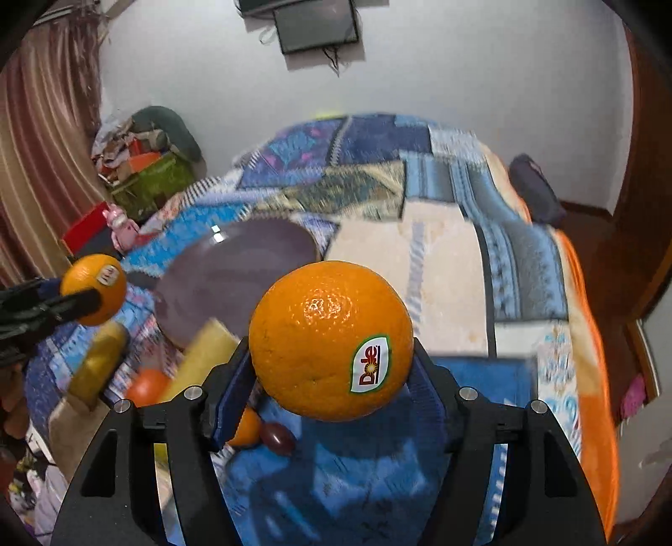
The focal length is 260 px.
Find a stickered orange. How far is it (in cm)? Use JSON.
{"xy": [330, 339], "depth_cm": 8.5}
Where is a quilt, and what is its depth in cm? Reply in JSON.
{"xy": [441, 248], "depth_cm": 23.4}
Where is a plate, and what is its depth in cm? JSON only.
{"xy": [235, 272], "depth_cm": 28.2}
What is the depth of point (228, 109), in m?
1.22
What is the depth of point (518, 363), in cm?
15.2
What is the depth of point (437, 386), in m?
0.08
